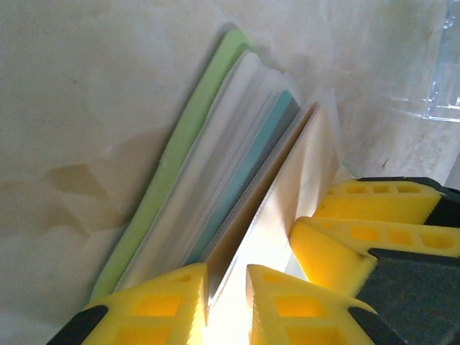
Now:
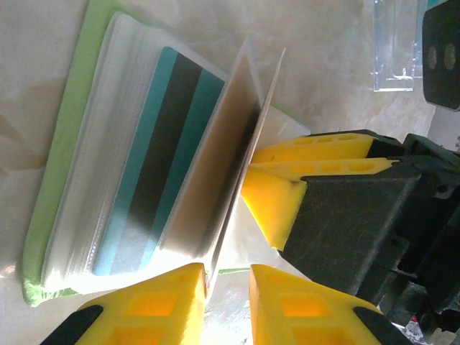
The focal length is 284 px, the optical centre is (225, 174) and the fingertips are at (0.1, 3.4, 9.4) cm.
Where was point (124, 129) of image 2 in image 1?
[215, 184]
